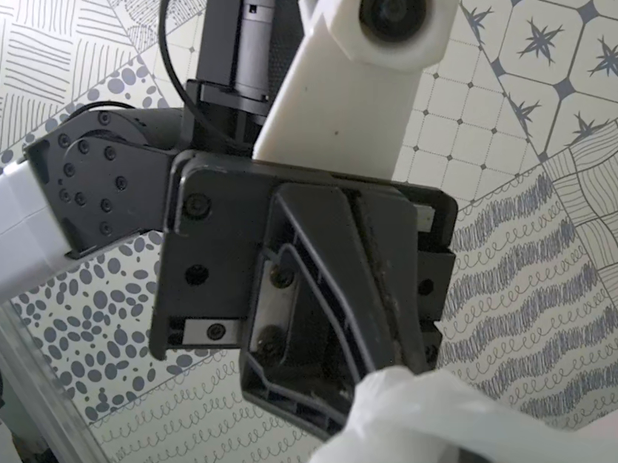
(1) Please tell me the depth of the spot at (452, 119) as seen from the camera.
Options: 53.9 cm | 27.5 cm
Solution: 53.9 cm
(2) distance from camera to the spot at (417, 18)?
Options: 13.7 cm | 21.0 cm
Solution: 13.7 cm
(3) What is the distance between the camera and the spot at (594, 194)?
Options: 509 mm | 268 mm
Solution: 509 mm
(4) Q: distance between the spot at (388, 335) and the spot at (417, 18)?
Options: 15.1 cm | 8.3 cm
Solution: 8.3 cm
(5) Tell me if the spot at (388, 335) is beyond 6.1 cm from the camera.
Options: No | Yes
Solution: Yes
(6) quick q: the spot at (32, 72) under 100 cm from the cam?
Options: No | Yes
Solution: Yes
